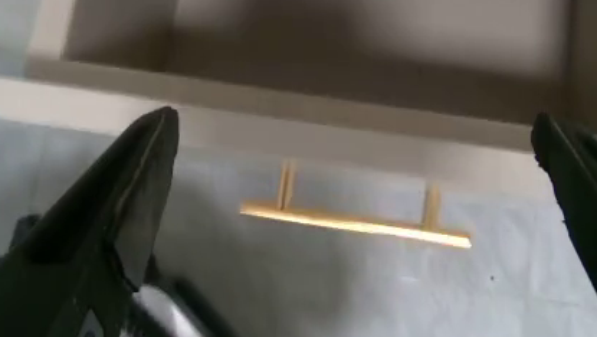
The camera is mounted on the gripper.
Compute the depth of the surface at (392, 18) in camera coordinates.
Estimated at 38.4 cm.

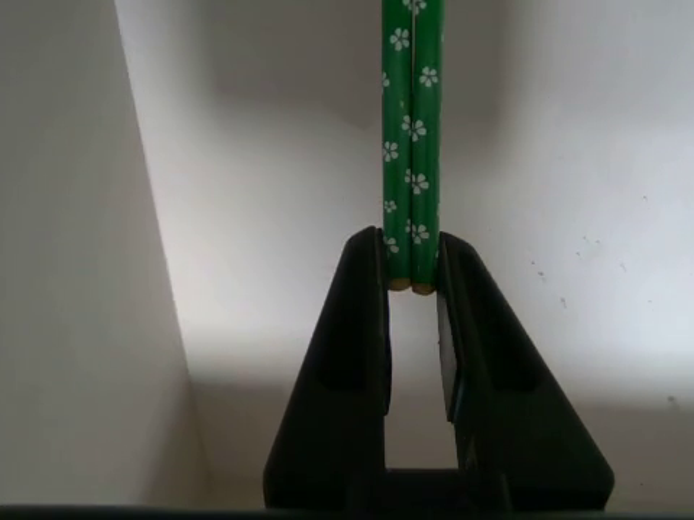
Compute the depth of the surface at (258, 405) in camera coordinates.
Estimated at 21.0 cm.

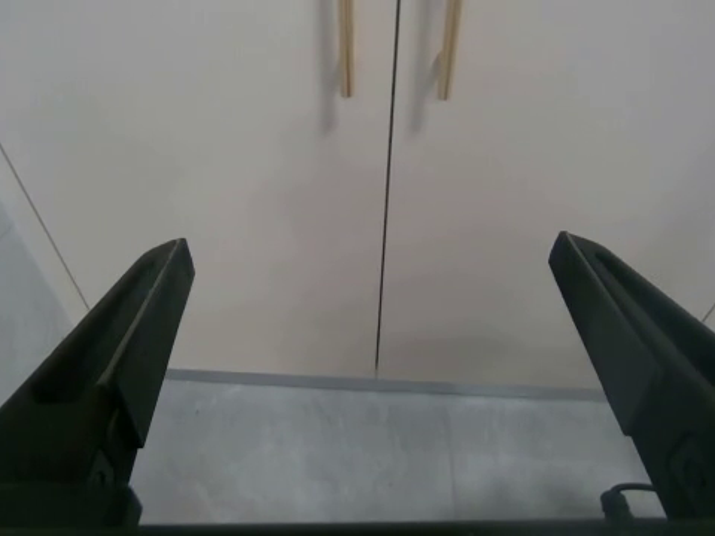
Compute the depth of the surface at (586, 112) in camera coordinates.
Estimated at 42.9 cm.

